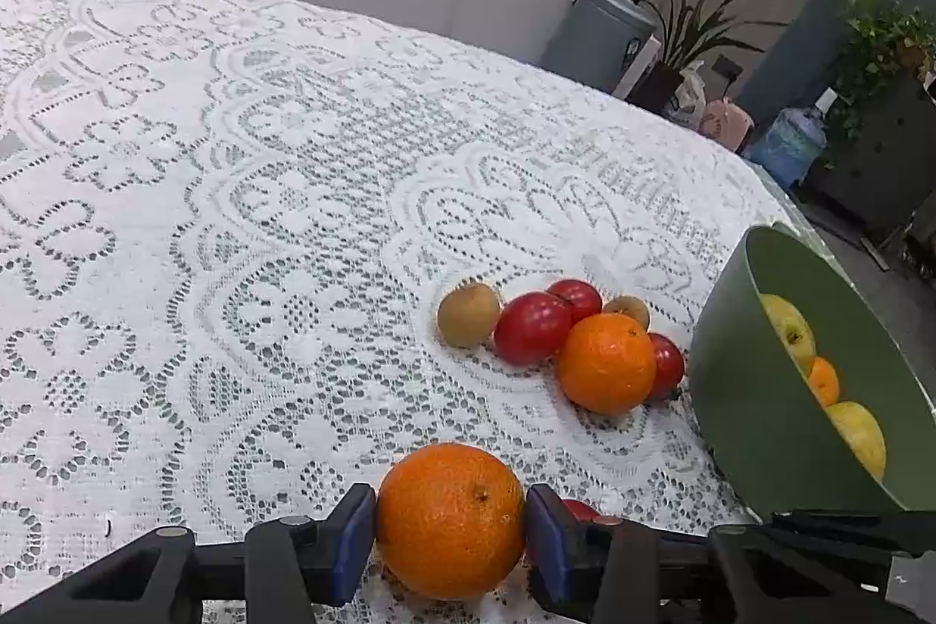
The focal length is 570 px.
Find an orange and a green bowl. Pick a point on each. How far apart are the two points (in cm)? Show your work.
Orange: at (449, 521), depth ≈ 13.9 cm
Green bowl: at (742, 388), depth ≈ 23.0 cm
Offset across the image ≈ 13.3 cm
Depth offset = 23.0 - 13.9 = 9.1 cm
Straight-line distance = √(offset across the image² + depth offset²) = √(13.3² + 9.1²) = 16.1 cm
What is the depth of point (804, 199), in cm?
244.2
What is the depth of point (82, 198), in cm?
20.5
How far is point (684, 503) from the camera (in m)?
0.245
